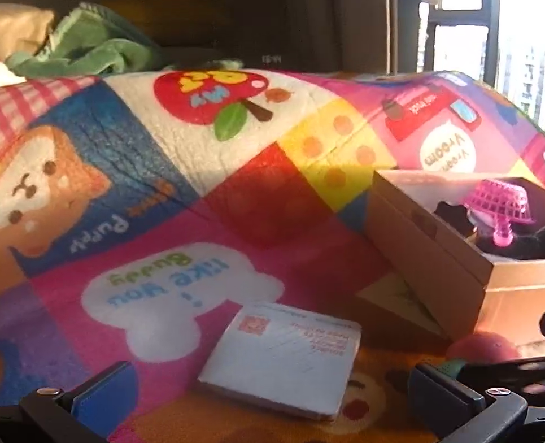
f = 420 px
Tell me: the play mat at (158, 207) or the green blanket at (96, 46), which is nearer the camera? the play mat
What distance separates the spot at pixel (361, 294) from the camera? ~318 millimetres
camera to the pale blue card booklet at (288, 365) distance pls ~228 millimetres
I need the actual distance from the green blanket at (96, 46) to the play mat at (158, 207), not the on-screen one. ~586 millimetres
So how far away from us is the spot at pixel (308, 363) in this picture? ~230 millimetres
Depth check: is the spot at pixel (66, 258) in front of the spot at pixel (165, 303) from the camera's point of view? no
